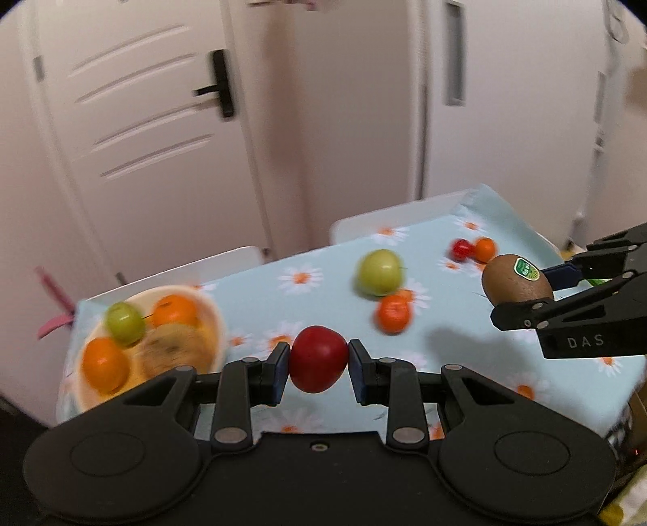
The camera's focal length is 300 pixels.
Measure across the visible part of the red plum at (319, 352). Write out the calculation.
Actual size ≈ 3.5 cm
Opposite edges: (310, 393), (326, 327)
Size in pixels = √((326 − 310)² + (393 − 327)²) = 68 px
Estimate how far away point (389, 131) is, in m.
0.502
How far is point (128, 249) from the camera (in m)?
1.162
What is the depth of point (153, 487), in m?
0.040
